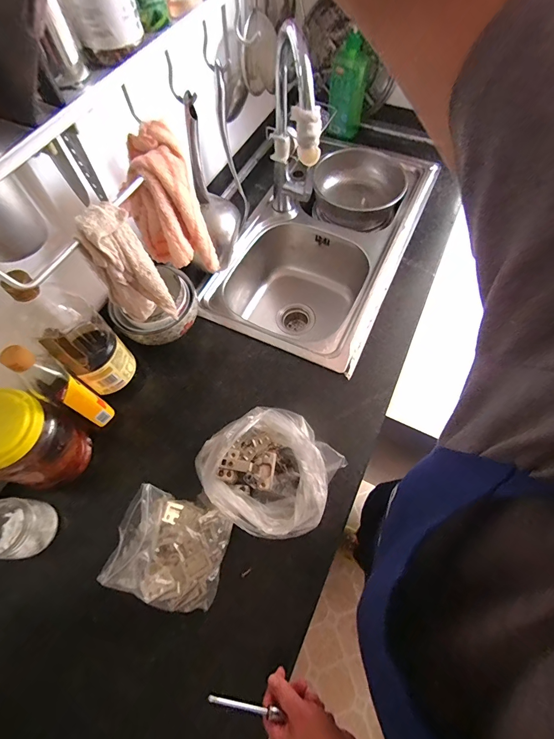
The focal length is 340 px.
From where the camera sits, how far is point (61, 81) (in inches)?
15.64

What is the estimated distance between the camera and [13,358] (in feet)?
1.47

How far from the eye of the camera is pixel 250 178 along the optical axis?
0.95 m

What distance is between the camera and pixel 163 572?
1.674ft

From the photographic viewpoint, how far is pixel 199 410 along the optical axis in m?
0.68

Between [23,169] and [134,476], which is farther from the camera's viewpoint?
[134,476]

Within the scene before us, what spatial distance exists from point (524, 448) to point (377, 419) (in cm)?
48.5

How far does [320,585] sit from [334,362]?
1.290ft

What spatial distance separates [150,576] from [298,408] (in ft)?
1.17

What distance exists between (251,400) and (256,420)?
0.12 metres

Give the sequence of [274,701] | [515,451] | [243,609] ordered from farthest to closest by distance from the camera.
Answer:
[243,609], [274,701], [515,451]

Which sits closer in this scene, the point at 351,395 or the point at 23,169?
the point at 23,169

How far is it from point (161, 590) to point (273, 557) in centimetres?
17.7

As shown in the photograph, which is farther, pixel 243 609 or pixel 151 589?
pixel 243 609

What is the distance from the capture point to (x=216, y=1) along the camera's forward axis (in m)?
0.69

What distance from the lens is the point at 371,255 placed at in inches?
33.25

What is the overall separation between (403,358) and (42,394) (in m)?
0.65

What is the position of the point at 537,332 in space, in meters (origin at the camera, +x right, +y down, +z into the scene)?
(0.136, -0.019, 0.179)

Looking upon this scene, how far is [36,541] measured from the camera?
1.822ft

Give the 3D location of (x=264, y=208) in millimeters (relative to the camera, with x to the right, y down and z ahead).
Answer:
(-36, -441, 937)

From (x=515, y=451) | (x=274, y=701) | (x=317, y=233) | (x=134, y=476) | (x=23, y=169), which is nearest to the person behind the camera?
(x=515, y=451)

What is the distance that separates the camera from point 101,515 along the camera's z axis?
59.9 cm

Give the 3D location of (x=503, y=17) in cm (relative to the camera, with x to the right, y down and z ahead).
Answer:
(8.9, -13.8, 13.4)
